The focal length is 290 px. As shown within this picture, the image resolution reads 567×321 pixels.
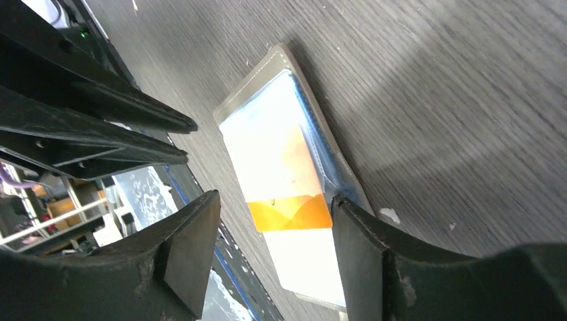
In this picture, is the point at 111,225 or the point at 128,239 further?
the point at 111,225

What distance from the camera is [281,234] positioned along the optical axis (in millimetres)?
188

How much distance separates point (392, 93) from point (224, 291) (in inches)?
13.88

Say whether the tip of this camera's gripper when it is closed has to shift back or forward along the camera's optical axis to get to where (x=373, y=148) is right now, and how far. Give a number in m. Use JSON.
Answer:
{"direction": "back", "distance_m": 0.020}

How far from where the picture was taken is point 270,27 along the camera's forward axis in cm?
14.8

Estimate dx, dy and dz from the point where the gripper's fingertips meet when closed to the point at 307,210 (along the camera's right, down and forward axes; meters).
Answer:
(0.018, 0.008, 0.010)

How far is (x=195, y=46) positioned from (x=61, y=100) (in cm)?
9.3

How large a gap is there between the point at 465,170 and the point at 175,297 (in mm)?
107

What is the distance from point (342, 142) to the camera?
142mm

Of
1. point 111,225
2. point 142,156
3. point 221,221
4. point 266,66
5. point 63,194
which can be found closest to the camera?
point 266,66

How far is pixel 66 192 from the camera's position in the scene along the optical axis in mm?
3353

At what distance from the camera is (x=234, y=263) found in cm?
32.4

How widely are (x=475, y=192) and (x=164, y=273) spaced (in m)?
0.107

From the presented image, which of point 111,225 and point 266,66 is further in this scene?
point 111,225

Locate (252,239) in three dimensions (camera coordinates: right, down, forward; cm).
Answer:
(-2.5, 6.8, 26.3)

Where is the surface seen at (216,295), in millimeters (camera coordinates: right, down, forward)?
(-92, 192, 420)

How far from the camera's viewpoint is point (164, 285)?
3.06 inches

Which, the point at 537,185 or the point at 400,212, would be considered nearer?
the point at 537,185

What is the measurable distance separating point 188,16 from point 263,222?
15.4 centimetres

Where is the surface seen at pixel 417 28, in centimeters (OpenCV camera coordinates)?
(4.7, -4.6, 9.8)

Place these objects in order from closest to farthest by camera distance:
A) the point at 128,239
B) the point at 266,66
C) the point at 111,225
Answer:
the point at 128,239, the point at 266,66, the point at 111,225

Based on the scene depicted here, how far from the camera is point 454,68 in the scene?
95 millimetres

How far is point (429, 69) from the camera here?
3.95 inches

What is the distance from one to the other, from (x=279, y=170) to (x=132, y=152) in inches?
3.68

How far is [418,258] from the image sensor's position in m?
0.067

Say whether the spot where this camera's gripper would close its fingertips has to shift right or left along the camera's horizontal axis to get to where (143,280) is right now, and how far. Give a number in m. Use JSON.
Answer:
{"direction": "left", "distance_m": 0.028}

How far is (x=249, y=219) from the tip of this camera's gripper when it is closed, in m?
0.110
